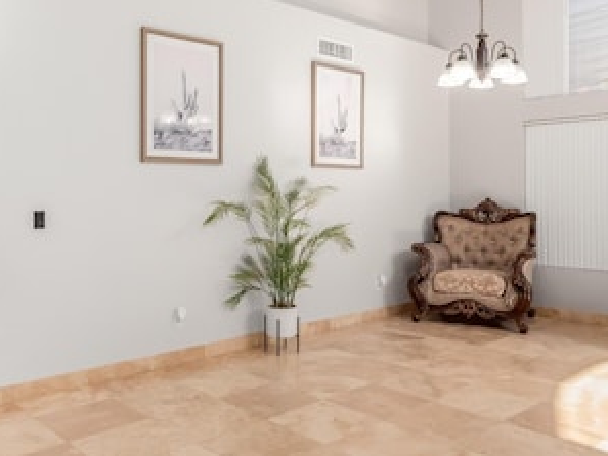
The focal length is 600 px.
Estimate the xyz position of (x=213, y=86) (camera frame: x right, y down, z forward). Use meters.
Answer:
(-0.72, -1.12, 4.64)

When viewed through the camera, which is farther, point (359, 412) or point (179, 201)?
point (179, 201)

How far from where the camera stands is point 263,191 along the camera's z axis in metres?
5.08

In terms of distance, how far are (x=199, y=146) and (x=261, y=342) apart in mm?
1744

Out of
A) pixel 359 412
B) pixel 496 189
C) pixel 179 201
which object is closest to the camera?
pixel 359 412

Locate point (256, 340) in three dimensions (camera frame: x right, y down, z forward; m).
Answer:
(-0.41, 0.93, 5.11)

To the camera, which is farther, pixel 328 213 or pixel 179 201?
pixel 328 213

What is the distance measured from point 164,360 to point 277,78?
8.25 feet

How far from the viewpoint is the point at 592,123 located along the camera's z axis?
5.94 m

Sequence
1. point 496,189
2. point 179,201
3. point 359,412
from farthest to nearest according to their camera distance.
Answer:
point 496,189 > point 179,201 > point 359,412

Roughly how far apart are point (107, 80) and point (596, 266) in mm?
4879

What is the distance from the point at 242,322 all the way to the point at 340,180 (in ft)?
5.59

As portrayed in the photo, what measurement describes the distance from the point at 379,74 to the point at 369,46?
32cm

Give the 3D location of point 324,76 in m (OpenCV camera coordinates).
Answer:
(0.18, -1.43, 5.56)

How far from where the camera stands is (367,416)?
3.56 meters

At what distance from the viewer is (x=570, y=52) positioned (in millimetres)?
6124

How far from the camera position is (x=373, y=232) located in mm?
6185

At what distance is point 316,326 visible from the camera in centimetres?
565

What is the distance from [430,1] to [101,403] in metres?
5.80

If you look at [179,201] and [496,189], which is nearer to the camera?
[179,201]

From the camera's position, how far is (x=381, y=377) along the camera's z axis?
14.1 ft

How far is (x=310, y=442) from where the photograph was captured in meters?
3.17

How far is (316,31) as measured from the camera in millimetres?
5469
